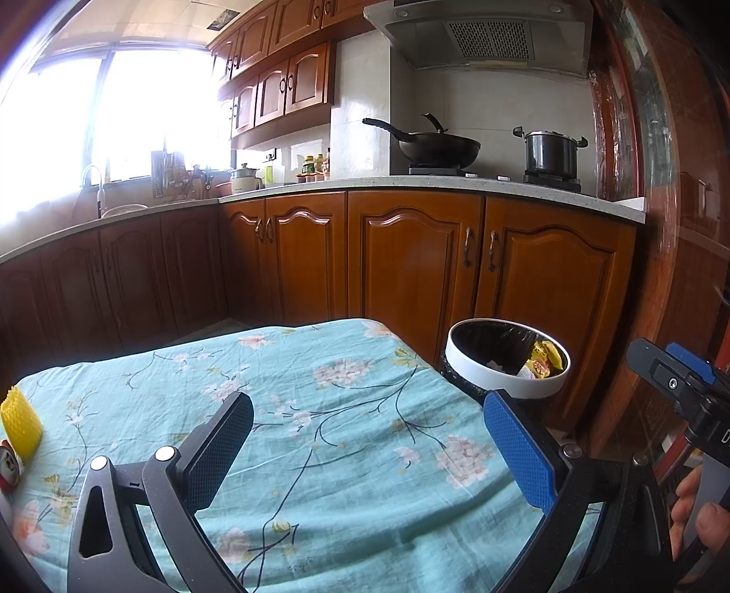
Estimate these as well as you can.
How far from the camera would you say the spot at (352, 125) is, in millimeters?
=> 1101 millimeters, roughly.
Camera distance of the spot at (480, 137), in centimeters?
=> It's roughly 104.3 centimeters from the lens.
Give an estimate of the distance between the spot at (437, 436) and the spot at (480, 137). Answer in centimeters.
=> Close to 127.8 centimeters.
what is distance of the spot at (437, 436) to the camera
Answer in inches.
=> That's 10.3 inches.
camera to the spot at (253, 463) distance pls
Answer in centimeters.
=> I'd estimate 22.5 centimeters.
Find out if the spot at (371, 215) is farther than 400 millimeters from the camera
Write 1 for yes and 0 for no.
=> 1
